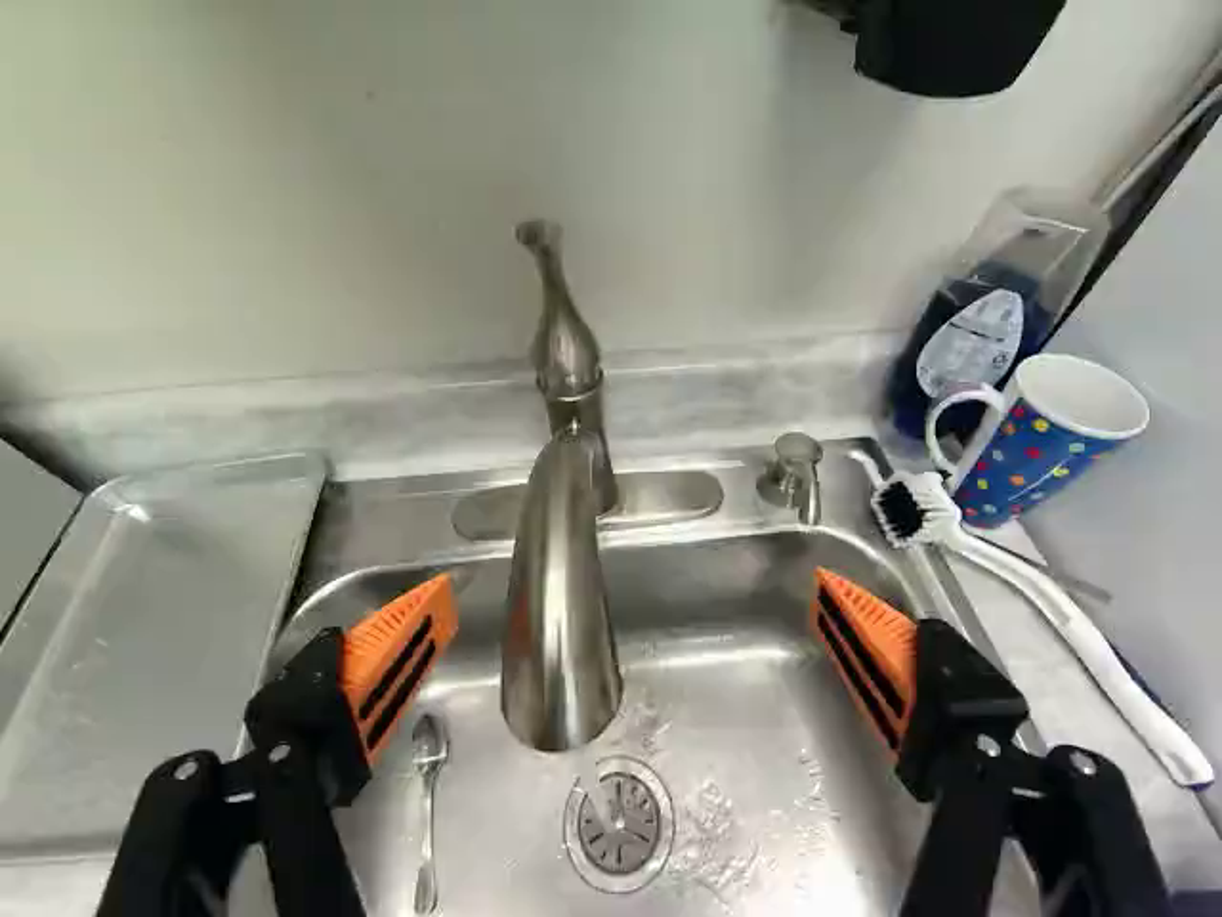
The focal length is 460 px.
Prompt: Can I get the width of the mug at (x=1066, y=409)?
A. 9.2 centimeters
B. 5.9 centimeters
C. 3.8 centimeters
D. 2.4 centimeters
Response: A

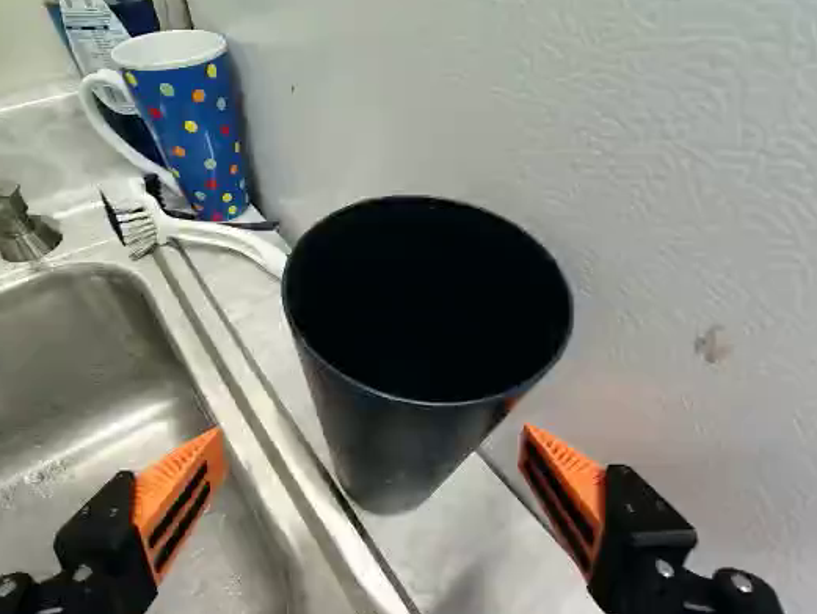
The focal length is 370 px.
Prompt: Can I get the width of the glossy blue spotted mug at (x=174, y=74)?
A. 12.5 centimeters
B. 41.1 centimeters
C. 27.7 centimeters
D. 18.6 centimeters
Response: A

